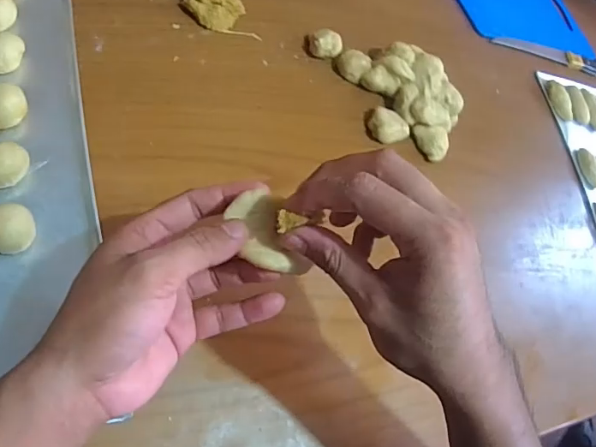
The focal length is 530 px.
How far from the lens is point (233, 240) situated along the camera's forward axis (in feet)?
0.923

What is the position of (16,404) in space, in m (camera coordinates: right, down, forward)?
(-0.139, 0.087, 0.223)

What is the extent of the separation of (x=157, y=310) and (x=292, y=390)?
0.598 ft

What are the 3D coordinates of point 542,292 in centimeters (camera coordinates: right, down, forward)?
(28.2, 7.0, 55.6)

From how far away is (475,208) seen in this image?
0.561 metres

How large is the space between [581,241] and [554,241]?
0.192 feet

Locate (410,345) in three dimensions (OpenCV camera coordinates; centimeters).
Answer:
(5.8, 6.1, 26.2)

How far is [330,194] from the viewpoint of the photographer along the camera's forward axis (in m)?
0.265

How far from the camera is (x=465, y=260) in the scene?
25.5 centimetres

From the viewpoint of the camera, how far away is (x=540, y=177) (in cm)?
63.0

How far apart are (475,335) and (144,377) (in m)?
0.179

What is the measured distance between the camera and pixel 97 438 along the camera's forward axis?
32.3 centimetres

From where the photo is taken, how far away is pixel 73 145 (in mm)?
374

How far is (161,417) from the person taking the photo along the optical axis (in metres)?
0.345

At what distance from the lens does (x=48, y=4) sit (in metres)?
0.420
